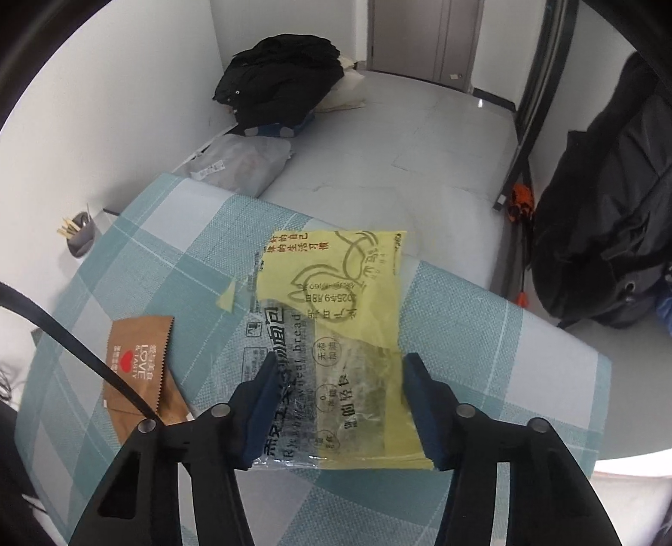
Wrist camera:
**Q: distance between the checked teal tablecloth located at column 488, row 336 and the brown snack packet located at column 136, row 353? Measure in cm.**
Around 20.7 cm.

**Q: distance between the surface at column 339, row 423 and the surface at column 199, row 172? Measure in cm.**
Around 87.1 cm.

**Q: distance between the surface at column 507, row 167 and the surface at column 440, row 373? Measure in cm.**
Around 121.1 cm.

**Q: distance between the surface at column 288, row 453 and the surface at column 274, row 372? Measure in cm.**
Around 3.8 cm.

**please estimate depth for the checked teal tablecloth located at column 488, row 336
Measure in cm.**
The camera is 12.4 cm from the checked teal tablecloth located at column 488, row 336.

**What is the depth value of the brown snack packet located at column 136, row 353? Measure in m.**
I'd say 0.123 m.

